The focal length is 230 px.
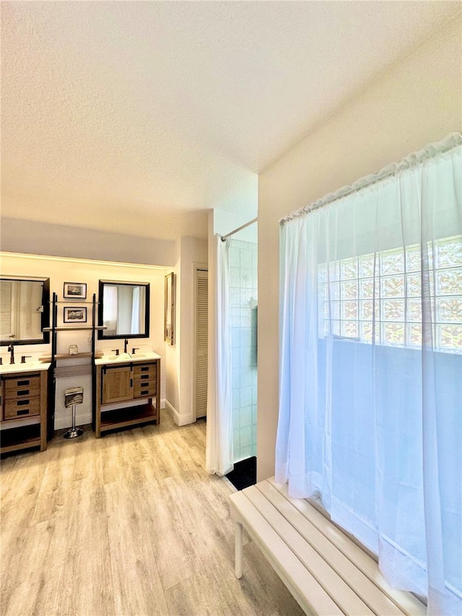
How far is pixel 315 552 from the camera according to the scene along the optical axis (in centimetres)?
103

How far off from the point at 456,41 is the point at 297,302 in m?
1.12

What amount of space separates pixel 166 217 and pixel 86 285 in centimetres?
162

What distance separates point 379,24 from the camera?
840mm

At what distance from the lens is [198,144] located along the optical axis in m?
1.46

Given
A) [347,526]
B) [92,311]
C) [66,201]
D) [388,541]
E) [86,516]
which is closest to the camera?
[388,541]

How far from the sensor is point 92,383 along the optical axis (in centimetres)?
325

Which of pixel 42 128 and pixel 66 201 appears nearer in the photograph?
pixel 42 128

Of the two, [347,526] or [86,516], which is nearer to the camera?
[347,526]

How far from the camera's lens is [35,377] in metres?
2.56

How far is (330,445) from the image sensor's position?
1.18m

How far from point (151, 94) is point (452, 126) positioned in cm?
126

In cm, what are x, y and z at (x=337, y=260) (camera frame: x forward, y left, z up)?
(118, -54, 24)

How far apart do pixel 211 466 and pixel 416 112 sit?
2.77 metres

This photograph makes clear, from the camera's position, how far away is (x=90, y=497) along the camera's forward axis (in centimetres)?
192

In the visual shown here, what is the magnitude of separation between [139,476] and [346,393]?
210 cm

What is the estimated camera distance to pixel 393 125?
0.98 m

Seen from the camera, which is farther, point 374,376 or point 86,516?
point 86,516

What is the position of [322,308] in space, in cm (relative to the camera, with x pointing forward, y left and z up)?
(127, -50, 0)

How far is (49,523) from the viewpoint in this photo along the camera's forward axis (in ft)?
5.47

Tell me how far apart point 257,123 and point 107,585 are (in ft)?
8.70

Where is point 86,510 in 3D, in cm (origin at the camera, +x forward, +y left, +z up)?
(179, 110, -155)

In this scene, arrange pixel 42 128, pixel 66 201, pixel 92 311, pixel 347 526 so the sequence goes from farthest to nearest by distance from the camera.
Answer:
pixel 92 311 > pixel 66 201 > pixel 42 128 > pixel 347 526
